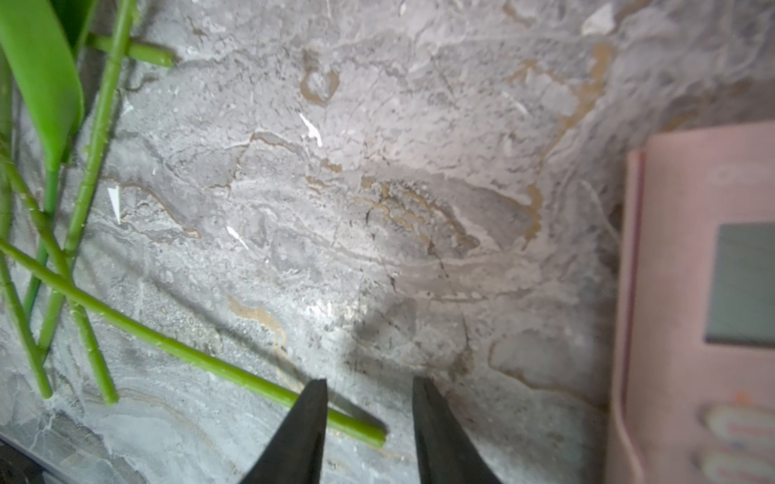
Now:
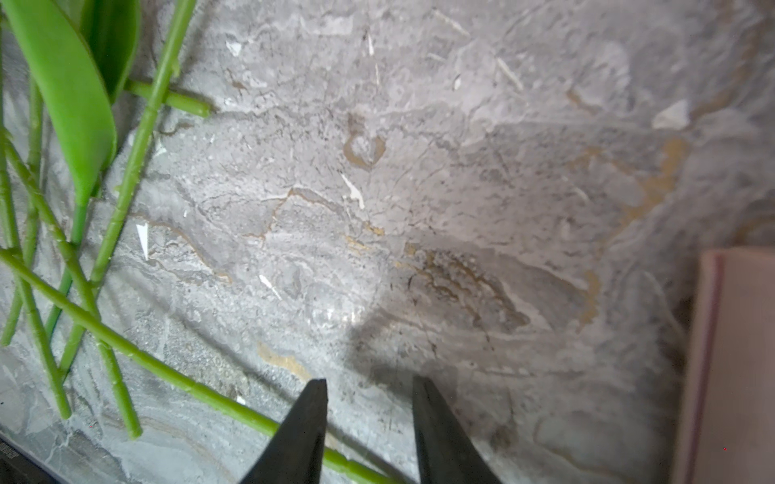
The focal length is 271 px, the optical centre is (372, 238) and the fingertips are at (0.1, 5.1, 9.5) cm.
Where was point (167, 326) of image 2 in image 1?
[141, 291]
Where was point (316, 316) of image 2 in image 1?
[282, 262]
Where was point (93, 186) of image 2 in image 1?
[63, 151]
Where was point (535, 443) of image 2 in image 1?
[490, 368]
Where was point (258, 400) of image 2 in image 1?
[231, 356]
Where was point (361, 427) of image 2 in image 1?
[329, 372]
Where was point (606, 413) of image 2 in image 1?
[553, 329]
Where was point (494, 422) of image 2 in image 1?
[451, 351]
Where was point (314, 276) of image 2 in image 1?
[278, 222]
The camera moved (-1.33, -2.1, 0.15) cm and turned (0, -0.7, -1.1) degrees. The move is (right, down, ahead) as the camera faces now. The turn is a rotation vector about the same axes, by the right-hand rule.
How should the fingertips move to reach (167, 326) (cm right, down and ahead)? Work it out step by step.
In image 1: (141, 291)
Lens distortion: small
Corrected for the turn = (141, 291) rotated by (0, 0.7, 1.1) degrees = (146, 286)
Parallax in y = 286 - 326 = -40 px
Pixels from centre = 286 - 238 = 48 px
Depth = (focal length · move down - pixels from centre · move ahead) / parallax = (271 · (-2.1) - 48 · 0.15) / (-40) = (-569.1 - 7.2) / (-40) = -576.3 / (-40) = 14.4 cm
Right of the camera ≈ -10.9 cm
Down from the camera ≈ 4.4 cm
From the fingertips = (right, down, depth) - fingertips = (-10.9, 4.4, 14.4) - (0.1, 5.1, 9.5) = (-11.0, -0.7, 4.9) cm
Would the fingertips close on that exact spot? no
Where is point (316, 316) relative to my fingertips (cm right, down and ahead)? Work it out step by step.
In image 1: (282, 262)
Lens distortion: small
Corrected for the turn = (282, 262) rotated by (0, 0.7, 1.1) degrees = (285, 260)
Parallax in y = 260 - 316 = -56 px
Pixels from centre = 260 - 238 = 22 px
Depth = (focal length · move down - pixels from centre · move ahead) / parallax = (271 · (-2.1) - 22 · 0.15) / (-56) = (-569.1 - 3.3) / (-56) = -572.4 / (-56) = 10.2 cm
Right of the camera ≈ -2.1 cm
Down from the camera ≈ 2.7 cm
From the fingertips = (right, down, depth) - fingertips = (-2.1, 2.7, 10.2) - (0.1, 5.1, 9.5) = (-2.2, -2.4, 0.7) cm
Would the fingertips close on that exact spot? no
